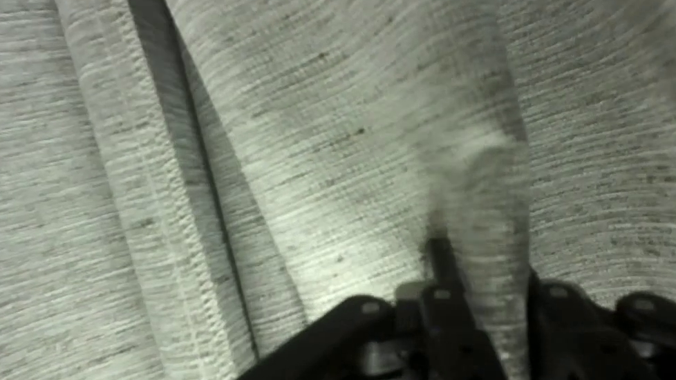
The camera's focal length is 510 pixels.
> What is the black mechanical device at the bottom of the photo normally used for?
Gripping and holding things
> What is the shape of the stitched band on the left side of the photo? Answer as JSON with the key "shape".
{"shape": "long, narrow strip"}
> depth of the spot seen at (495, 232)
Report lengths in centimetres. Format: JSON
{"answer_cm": 15.2}
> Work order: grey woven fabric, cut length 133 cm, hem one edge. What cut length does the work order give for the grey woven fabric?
133 cm
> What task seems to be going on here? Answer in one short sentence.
A gripper seems to be grasping or moving a piece of grey fabric.
